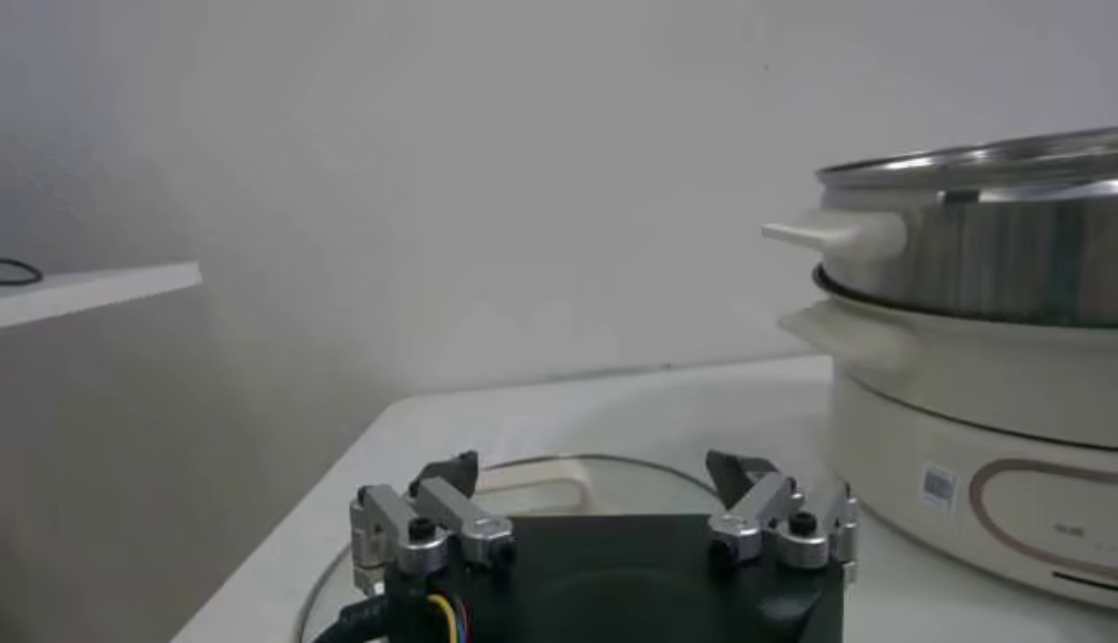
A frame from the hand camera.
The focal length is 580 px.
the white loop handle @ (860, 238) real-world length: 8.5 centimeters
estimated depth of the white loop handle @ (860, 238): 30.2 centimeters
